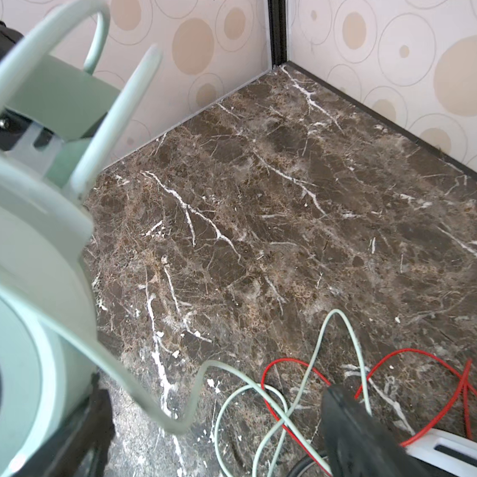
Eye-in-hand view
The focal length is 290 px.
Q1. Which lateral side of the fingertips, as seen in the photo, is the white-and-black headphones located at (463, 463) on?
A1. Right.

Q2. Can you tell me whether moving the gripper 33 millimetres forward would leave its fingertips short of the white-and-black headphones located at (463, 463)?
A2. Yes.

